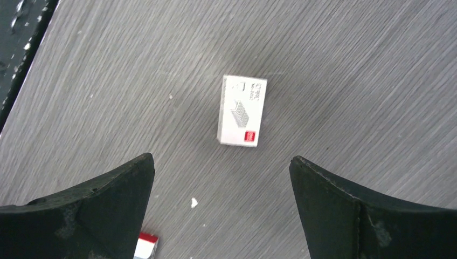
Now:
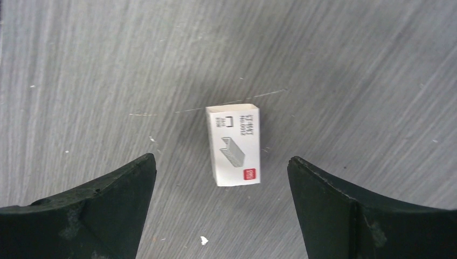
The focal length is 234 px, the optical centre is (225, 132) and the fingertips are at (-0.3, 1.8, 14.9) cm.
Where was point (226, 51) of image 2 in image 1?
[249, 32]
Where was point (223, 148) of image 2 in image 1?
[232, 109]
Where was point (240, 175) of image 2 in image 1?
[241, 135]
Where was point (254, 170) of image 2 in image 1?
[254, 133]
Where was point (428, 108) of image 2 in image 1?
[396, 107]
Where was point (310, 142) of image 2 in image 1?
[303, 121]
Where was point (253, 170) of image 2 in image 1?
[253, 133]
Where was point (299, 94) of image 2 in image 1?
[300, 78]
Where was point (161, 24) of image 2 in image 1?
[202, 1]
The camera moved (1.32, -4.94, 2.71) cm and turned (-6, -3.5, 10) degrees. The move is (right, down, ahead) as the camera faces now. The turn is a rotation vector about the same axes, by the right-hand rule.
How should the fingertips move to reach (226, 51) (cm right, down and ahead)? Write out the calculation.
In image 1: (249, 32)
Lens distortion: small
Without the rotation = (249, 32) rotated by (6, 3.5, -10) degrees = (244, -3)
Shift in y = -3 - 51 = -54 px
Pixels from centre = -3 - 132 = -135 px
Depth = (focal length * move down - pixels from centre * move ahead) / shift = (234 * (-4.94) - (-135) * 2.71) / (-54) = (-1155.96 - (-365.85)) / (-54) = -790.11 / (-54) = 14.6 cm
Right of the camera = (x - centre x) * depth / focal length = (226 - 225) * 14.6 / 234 = 0.1 cm
Down from the camera = (y - centre y) * depth / focal length = (51 - 132) * 14.6 / 234 = -5.1 cm
Offset = (right, down, depth) - fingertips = (0.1, -5.1, 14.6) - (-0.3, 1.8, 14.9) = (0.4, -6.9, -0.3) cm
Between the fingers? no
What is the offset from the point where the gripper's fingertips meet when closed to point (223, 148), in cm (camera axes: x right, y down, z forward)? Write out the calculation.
In image 1: (232, 109)
Lens distortion: small
Without the rotation = (232, 109) rotated by (6, 3.5, -10) degrees = (240, 82)
Shift in y = 82 - 148 = -66 px
Pixels from centre = 82 - 132 = -50 px
Depth = (focal length * move down - pixels from centre * move ahead) / shift = (234 * (-4.94) - (-50) * 2.71) / (-66) = (-1155.96 - (-135.5)) / (-66) = -1020.46 / (-66) = 15.5 cm
Right of the camera = (x - centre x) * depth / focal length = (223 - 225) * 15.5 / 234 = -0.1 cm
Down from the camera = (y - centre y) * depth / focal length = (148 - 132) * 15.5 / 234 = 1.1 cm
Offset = (right, down, depth) - fingertips = (-0.1, 1.1, 15.5) - (-0.3, 1.8, 14.9) = (0.2, -0.7, 0.6) cm
Between the fingers? maybe
